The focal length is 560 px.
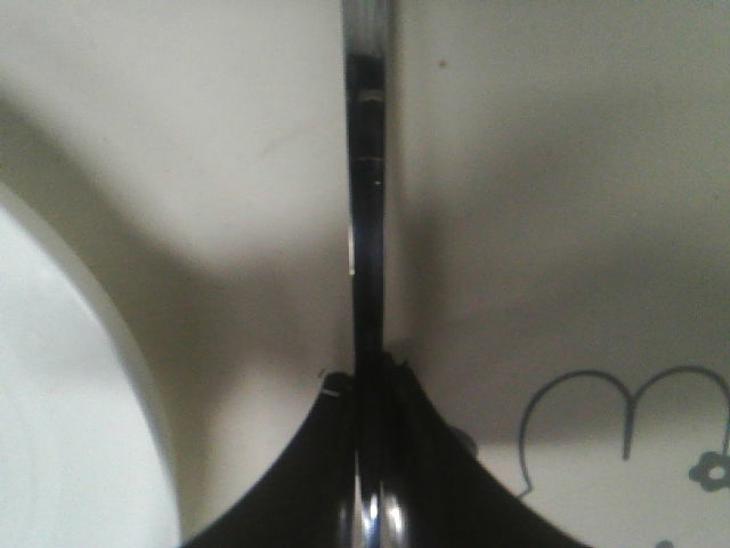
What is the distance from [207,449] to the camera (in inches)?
5.22

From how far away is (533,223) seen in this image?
0.12 meters

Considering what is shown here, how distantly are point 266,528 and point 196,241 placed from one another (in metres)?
0.07

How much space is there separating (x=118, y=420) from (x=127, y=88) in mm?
72

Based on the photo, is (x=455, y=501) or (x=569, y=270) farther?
(x=569, y=270)

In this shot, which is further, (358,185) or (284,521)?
(358,185)

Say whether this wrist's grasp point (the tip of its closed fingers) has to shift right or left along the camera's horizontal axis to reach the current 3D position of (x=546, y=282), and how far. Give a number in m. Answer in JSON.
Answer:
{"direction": "right", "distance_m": 0.037}

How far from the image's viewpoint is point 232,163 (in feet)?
0.38

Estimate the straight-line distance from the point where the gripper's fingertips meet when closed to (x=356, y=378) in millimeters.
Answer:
11

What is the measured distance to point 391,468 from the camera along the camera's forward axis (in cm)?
9.6

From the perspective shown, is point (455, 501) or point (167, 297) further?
point (167, 297)

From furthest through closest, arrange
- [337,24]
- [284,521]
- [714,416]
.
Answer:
[714,416]
[337,24]
[284,521]

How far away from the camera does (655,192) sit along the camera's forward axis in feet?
0.38

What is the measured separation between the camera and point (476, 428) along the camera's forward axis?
0.13 m

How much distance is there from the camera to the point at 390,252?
0.12m

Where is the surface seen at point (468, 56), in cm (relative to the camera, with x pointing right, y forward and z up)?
(2.0, 10.8, 3.9)

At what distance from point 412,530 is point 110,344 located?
0.271 ft

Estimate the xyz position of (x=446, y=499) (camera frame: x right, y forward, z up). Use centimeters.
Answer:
(1.1, 7.1, -3.0)

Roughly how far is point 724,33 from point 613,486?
0.10 meters

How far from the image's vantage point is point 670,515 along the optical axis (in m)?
0.14

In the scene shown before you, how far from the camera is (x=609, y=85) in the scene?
10.9 cm

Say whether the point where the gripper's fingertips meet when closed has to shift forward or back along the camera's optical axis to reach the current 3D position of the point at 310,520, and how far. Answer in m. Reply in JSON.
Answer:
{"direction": "back", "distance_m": 0.049}

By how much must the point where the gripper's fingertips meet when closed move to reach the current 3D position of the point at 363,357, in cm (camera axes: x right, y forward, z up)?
(-0.3, 0.8, 1.0)

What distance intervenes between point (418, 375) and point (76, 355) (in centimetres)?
7.5

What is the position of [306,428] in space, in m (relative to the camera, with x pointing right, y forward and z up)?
(-0.009, 0.088, -0.026)

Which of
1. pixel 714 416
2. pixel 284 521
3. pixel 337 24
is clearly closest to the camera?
pixel 284 521

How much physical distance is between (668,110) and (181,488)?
13.5 cm
